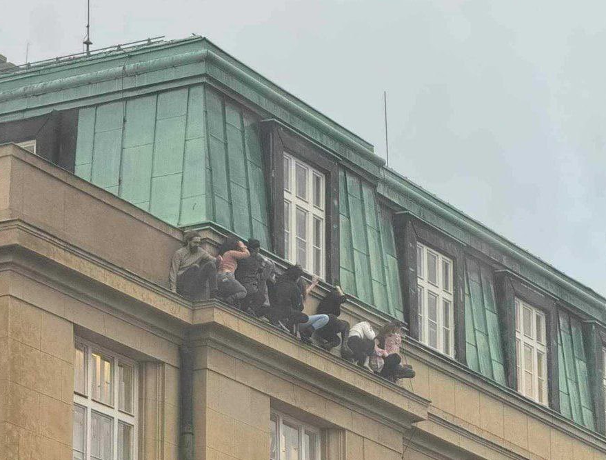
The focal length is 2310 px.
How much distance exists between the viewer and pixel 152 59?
143ft

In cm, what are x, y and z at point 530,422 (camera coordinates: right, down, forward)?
(501, 424, 5081)

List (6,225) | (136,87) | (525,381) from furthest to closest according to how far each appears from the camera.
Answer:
(525,381)
(136,87)
(6,225)

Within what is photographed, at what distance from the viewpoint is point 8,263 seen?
36.5 meters

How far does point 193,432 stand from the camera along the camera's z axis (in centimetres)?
3943

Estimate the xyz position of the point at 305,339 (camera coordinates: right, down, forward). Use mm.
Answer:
(51, 2014, 42372)

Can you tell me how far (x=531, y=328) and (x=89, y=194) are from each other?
54.6ft

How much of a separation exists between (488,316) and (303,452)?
30.9 ft

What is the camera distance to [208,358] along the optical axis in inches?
1572

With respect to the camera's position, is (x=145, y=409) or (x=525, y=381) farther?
(x=525, y=381)

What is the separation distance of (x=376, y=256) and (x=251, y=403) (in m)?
6.94

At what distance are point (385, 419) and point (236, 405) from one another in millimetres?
5131

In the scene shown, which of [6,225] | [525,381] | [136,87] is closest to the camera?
[6,225]

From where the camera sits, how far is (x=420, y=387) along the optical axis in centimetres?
4703

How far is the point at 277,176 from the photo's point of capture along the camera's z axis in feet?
144

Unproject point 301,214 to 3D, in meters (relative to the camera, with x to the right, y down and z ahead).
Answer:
(-0.03, -0.31, 44.69)

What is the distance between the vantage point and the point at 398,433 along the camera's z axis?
45.2 meters

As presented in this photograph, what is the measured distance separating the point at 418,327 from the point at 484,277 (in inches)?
151

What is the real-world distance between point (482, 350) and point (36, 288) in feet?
51.8

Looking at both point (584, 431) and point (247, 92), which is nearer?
point (247, 92)

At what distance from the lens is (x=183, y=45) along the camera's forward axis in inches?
1704

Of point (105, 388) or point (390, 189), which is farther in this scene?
point (390, 189)

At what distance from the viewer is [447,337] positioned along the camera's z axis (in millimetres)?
49313
